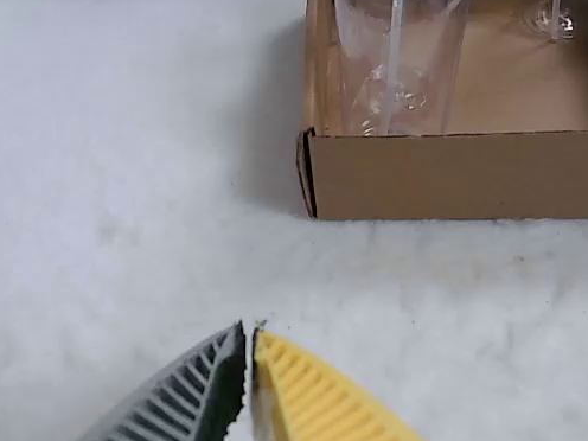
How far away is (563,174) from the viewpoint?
18.8cm

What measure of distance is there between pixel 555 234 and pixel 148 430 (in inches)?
6.88

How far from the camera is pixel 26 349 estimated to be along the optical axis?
20.0 cm

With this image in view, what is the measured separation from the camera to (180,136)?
0.849 ft

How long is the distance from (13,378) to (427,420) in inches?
5.81

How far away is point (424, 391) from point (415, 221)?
69mm

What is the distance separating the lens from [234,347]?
121mm

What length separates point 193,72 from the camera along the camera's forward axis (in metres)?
0.29

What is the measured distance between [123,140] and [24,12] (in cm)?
14.5

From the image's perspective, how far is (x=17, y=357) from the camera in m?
0.20

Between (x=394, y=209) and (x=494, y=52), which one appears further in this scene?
(x=494, y=52)

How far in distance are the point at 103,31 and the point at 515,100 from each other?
9.04 inches

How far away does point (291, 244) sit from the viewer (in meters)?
0.22

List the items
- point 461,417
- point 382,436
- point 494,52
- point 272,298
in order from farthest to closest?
point 494,52
point 272,298
point 461,417
point 382,436

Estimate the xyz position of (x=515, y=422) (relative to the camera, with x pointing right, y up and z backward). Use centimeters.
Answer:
(7.0, -6.4, -17.0)

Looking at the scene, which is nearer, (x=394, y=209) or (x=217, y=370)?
(x=217, y=370)

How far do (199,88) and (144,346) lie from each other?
142 millimetres

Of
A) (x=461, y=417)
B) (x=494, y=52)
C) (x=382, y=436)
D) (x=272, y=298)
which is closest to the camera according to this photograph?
(x=382, y=436)

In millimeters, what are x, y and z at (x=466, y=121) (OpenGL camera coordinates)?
(79, 45, -250)

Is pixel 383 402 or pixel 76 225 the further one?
pixel 76 225

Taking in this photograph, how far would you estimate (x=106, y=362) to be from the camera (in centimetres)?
19.4

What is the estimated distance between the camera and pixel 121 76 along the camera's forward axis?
0.29 m

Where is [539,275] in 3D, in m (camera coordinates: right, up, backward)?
(0.090, -0.020, -0.200)
